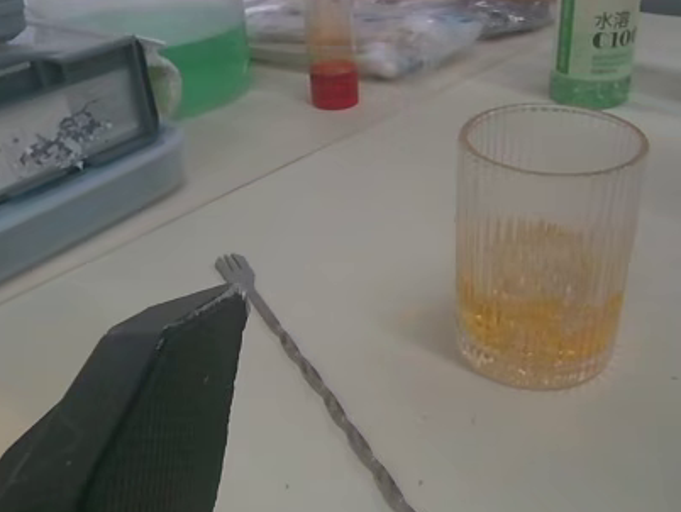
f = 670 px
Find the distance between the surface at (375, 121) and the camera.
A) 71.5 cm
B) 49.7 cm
B

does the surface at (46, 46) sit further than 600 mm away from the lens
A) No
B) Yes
A

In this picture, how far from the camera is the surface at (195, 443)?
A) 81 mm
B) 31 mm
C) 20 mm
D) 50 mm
A

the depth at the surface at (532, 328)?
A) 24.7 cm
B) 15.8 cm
A

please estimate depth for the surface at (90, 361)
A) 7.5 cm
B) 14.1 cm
A

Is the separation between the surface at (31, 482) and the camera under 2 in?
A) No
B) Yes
A

